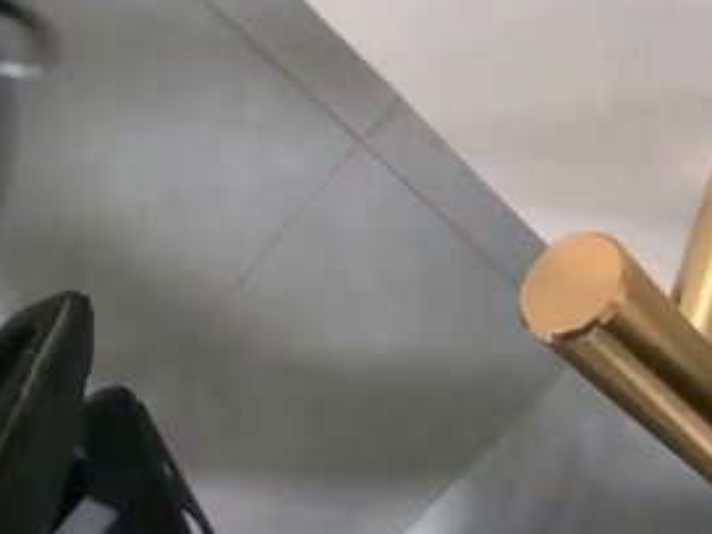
Input: Which is closer: the spot at (359, 336), the spot at (113, 503)? Use a full sentence.
Output: Comparing the spot at (359, 336) and the spot at (113, 503), the smaller distance from the camera belongs to the spot at (113, 503).
Input: what is distance between the spot at (503, 299) and the spot at (511, 509)
Use cm. Use a full sentence.
Output: Measured point to point, the spot at (503, 299) and the spot at (511, 509) are 24.2 cm apart.
Input: In this picture, how far from the camera is the spot at (412, 475), in cm? Use a full sentence.
Output: The distance between the lens and the spot at (412, 475) is 92.6 cm.
Input: Distance of the spot at (396, 229) from the lens, in cm? Use a full sentence.
Output: The distance from the camera to the spot at (396, 229) is 74.3 cm.
